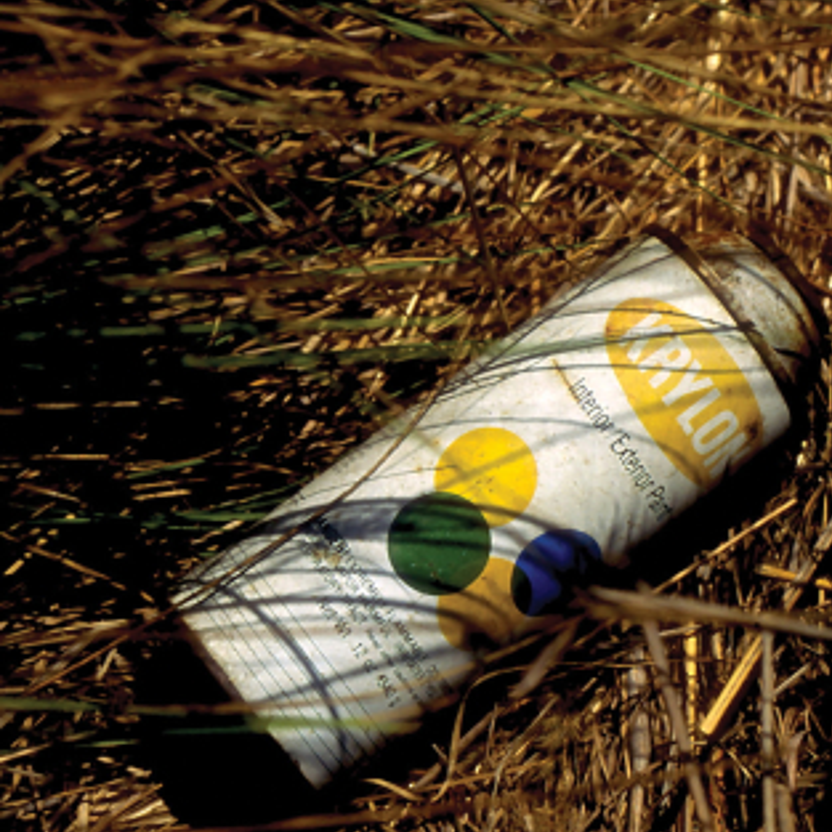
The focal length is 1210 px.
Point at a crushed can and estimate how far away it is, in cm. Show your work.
Pixel: (498, 495)
Opposite edges: (179, 745), (790, 272)
Span in the image = sqrt((790 - 179)^2 + (745 - 272)^2) = 773 px
True span: about 18.5 cm
Distance from the camera = focal length * true span / span in the image = 1210 * 18.5 / 773 = 29.0 cm
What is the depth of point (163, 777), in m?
0.335
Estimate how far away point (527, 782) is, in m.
0.330
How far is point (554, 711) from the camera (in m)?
0.334
